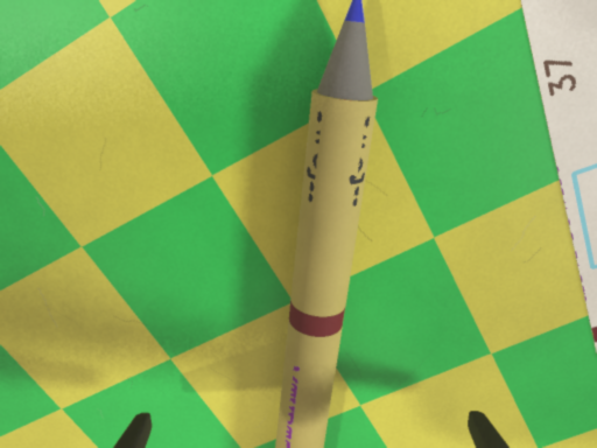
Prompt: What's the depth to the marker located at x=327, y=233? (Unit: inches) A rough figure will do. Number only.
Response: 4

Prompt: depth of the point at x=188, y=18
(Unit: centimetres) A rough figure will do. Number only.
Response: 9

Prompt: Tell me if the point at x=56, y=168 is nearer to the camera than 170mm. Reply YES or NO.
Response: YES

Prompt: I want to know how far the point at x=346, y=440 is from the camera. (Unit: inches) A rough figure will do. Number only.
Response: 5

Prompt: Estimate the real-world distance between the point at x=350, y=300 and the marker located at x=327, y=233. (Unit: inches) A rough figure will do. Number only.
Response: 1

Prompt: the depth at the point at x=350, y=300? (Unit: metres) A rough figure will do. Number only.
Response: 0.12

